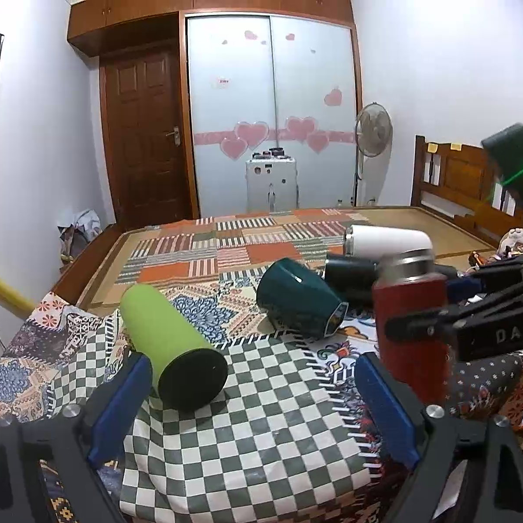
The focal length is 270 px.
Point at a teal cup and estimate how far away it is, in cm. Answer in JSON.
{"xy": [293, 296], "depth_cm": 27.4}
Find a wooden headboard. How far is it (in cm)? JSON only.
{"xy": [460, 174], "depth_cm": 110.4}
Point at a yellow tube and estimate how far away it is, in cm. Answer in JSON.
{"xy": [24, 308], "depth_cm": 95.7}
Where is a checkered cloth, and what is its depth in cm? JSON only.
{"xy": [269, 451], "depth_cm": 17.1}
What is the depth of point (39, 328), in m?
0.460
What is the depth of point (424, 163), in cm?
139.0
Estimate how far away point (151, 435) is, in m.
0.173
